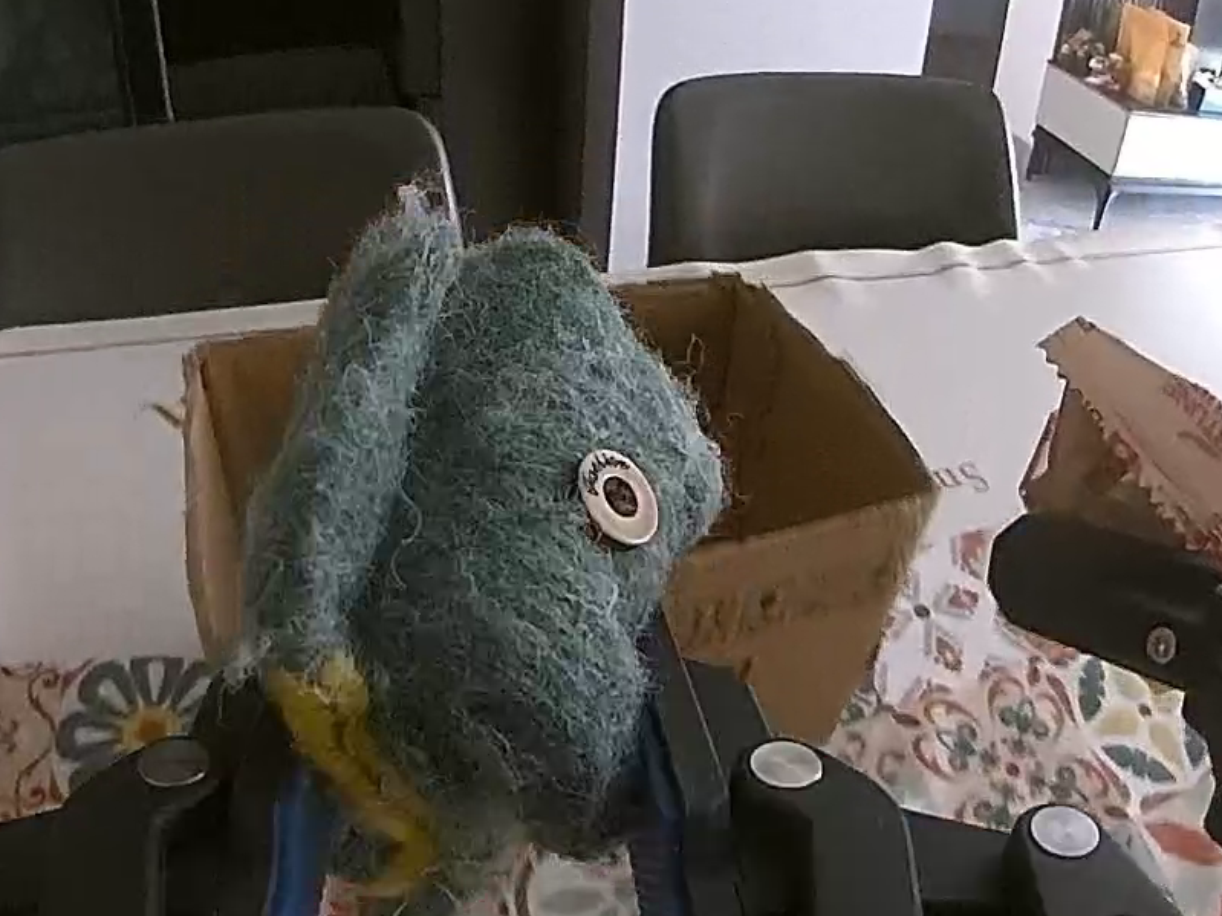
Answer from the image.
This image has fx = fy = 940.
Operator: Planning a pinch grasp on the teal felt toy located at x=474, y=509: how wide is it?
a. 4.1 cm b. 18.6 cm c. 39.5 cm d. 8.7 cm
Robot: a
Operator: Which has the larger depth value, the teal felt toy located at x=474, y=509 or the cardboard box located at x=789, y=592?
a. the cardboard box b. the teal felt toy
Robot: a
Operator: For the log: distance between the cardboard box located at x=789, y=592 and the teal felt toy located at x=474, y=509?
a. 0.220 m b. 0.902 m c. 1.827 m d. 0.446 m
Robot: a
